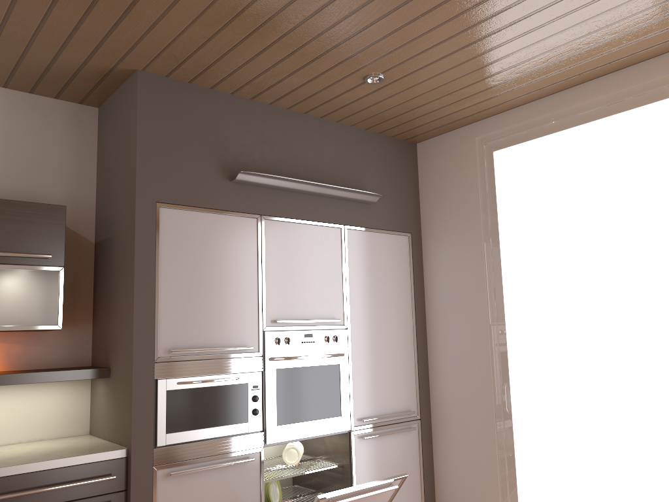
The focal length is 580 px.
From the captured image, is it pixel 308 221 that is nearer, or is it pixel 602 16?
pixel 602 16

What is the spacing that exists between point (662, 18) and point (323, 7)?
1.48 meters

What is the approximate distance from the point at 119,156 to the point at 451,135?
2103 millimetres

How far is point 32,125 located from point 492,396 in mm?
3002

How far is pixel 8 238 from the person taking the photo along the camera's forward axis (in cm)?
264

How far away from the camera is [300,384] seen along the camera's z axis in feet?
10.5

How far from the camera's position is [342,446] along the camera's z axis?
3.44 m

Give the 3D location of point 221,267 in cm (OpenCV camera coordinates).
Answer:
(-58, 8, 300)

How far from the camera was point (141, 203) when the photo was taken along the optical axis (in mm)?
2762

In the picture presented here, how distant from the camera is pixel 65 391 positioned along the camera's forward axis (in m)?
3.00

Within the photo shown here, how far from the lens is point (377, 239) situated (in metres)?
3.74

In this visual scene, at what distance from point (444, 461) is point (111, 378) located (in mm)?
2139

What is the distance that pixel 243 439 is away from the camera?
2.95 metres

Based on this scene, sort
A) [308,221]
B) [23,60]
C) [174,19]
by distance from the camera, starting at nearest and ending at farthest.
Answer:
[174,19]
[23,60]
[308,221]

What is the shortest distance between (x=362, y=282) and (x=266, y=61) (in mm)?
1466

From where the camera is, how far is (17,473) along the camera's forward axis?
233cm

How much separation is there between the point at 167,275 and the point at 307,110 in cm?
130

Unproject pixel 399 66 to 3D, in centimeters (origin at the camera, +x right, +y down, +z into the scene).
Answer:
(33, -92, 290)

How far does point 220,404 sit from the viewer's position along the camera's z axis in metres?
2.89

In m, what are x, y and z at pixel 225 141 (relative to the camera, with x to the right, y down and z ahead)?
(-0.59, -0.59, 3.10)

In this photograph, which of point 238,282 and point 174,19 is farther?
point 238,282

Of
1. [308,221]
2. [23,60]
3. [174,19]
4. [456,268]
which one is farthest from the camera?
[456,268]

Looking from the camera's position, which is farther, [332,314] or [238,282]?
[332,314]
